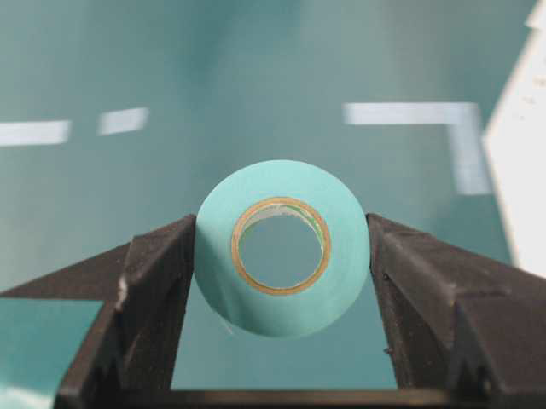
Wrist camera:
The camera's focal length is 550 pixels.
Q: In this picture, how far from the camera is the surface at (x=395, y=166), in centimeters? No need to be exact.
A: 36 cm, roughly.
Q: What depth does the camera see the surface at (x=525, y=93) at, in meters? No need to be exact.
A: The camera is 0.30 m from the surface at (x=525, y=93).
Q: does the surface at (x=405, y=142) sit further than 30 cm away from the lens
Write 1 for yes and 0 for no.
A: 1
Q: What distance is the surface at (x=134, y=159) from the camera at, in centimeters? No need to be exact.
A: About 37 cm.
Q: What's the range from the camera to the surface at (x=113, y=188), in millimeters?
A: Roughly 357 mm from the viewpoint.
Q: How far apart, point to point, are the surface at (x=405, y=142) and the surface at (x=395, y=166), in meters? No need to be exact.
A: roughly 0.02 m
